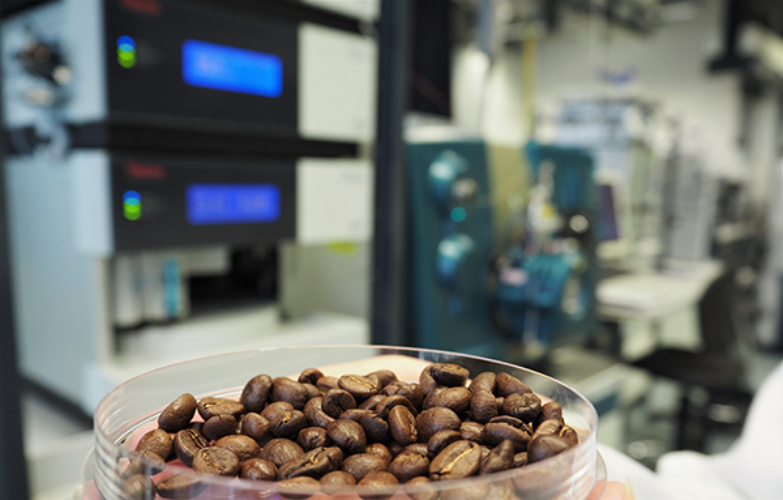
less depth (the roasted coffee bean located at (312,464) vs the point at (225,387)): roasted coffee bean located at (312,464)
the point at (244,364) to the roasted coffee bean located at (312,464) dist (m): 0.041
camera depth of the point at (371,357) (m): 0.181
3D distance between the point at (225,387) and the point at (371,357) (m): 0.033
